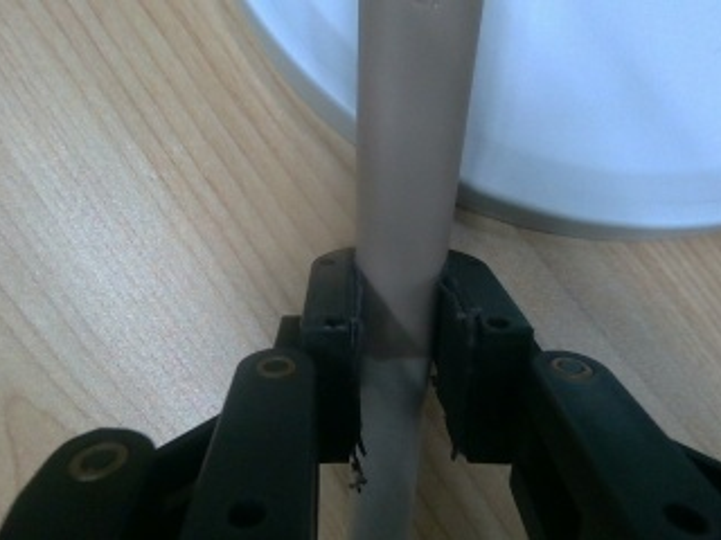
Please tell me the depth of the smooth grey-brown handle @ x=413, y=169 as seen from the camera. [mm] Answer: roughly 75 mm
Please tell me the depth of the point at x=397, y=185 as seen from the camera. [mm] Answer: roughly 76 mm
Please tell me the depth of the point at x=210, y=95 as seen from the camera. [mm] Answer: roughly 118 mm
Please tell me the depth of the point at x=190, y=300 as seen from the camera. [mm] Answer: roughly 112 mm
